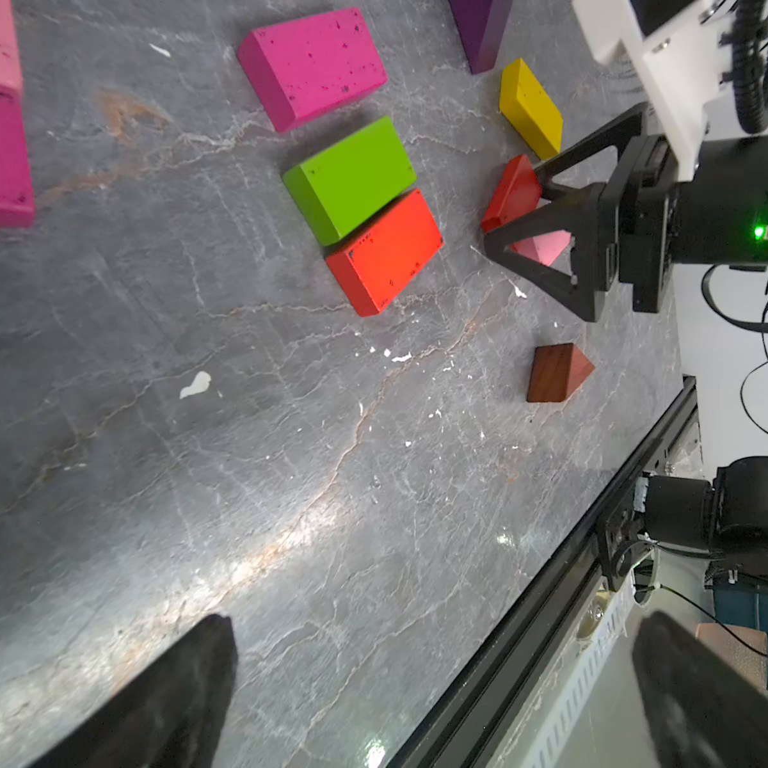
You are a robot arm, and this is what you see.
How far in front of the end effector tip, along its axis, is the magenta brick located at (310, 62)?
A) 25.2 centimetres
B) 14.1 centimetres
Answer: B
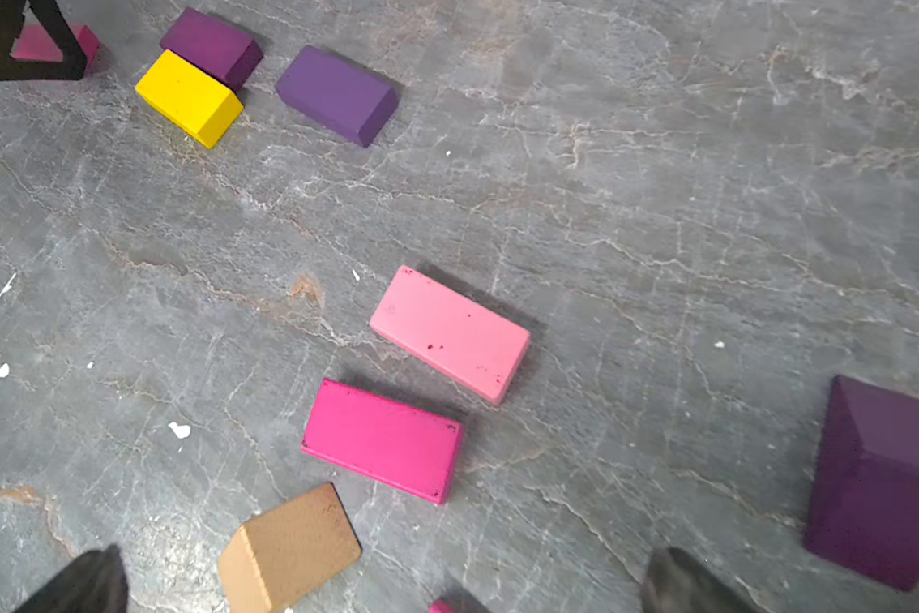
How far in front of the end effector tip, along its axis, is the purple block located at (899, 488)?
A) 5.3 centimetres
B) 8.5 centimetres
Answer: A
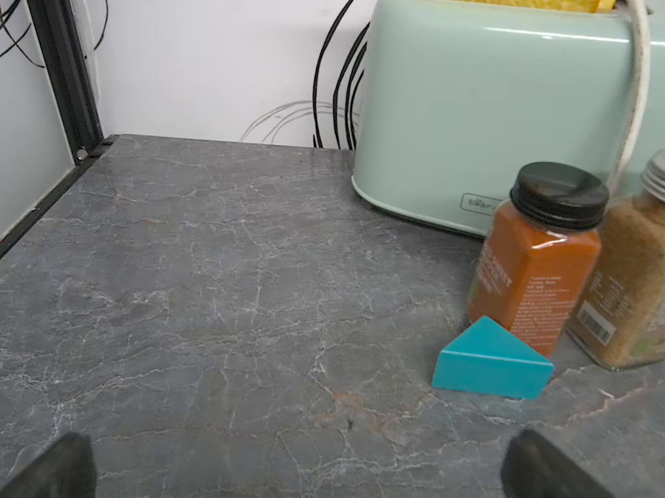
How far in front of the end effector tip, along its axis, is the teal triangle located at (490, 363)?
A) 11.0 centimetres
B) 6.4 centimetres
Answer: A
